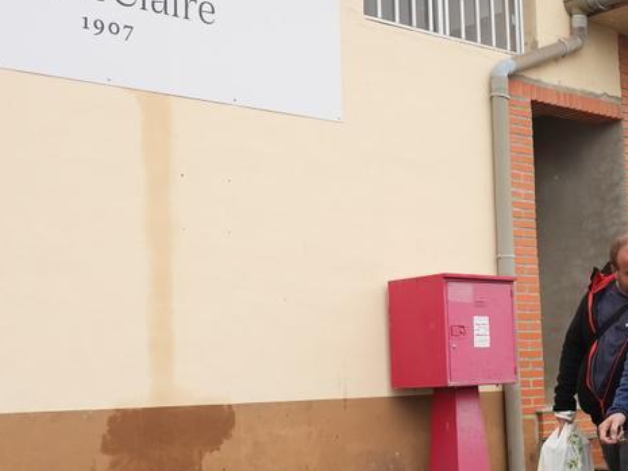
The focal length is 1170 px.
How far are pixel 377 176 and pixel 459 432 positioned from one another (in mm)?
1778

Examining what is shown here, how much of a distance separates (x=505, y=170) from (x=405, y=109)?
91cm

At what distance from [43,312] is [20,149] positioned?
0.87 meters

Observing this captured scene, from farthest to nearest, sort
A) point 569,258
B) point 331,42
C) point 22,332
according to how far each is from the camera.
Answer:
1. point 569,258
2. point 331,42
3. point 22,332

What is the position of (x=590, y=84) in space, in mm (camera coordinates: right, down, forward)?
(2217, -1222, 9187)

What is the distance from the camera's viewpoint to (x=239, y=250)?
708cm

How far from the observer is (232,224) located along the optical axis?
707 cm

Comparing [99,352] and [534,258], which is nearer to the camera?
[99,352]

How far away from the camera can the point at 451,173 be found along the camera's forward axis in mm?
8205

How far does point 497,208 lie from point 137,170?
280 centimetres

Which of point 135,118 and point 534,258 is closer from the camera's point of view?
point 135,118

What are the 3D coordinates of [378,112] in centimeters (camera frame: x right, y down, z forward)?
(44, -82, 786)

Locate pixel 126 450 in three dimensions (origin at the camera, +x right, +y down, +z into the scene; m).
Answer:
(-1.00, 1.16, 6.53)

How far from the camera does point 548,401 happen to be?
28.7 feet

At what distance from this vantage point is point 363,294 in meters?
7.60

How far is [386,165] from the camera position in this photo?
25.8ft

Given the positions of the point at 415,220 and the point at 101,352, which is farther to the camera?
the point at 415,220

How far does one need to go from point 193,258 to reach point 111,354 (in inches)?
28.9

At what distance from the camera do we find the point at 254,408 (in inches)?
276

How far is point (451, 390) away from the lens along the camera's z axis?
7474 millimetres

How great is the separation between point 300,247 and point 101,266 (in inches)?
51.1

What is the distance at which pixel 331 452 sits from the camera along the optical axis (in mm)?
7251

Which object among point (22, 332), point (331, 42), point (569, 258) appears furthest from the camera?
point (569, 258)
